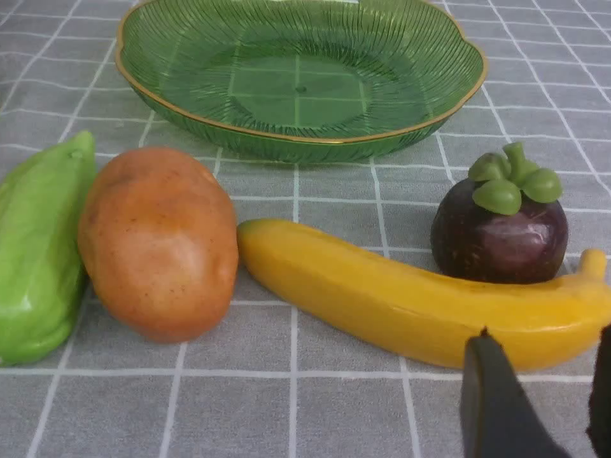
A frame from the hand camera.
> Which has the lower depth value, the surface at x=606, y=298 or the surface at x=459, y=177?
The surface at x=606, y=298
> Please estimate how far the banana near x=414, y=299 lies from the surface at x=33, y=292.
15.0 cm
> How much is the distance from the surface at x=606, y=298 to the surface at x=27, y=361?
24.3 cm
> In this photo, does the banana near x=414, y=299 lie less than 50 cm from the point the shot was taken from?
Yes
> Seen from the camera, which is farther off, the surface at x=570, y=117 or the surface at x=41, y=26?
The surface at x=41, y=26
